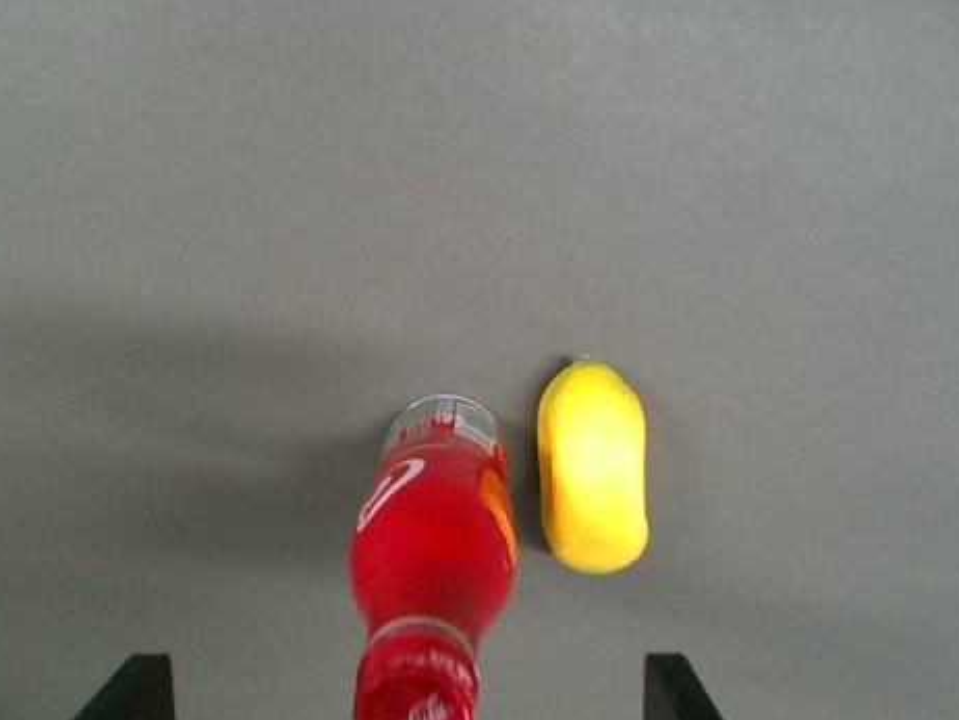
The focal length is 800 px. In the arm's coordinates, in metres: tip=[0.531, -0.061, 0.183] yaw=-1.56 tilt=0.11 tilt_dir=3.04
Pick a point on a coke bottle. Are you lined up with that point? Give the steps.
Coke bottle: pixel (432, 544)
Going straight down, the gripper lands at: (417, 534)
Error right in the picture ~ 0.004 m
Error up in the picture ~ -0.002 m
Picture right, in the arm's axes = (cos(yaw), sin(yaw)) = (cos(-1.56), sin(-1.56)) = (0.011, -1.000)
Picture up, in the arm's axes = (-sin(yaw), cos(yaw)) = (1.000, 0.011)
Move = error right * picture right + error up * picture up = 0.004 * (0.011, -1.000) + (-0.002) * (1.000, 0.011) = (-0.002, -0.004) m
Target = tip + move = (0.531, -0.061) + (-0.002, -0.004) = (0.529, -0.065) m
Length of the move = sqrt((-0.002)**2 + (-0.004)**2) = 0.004 m
Lined up (within 0.02 m)? 0.004 < 0.02, so yes
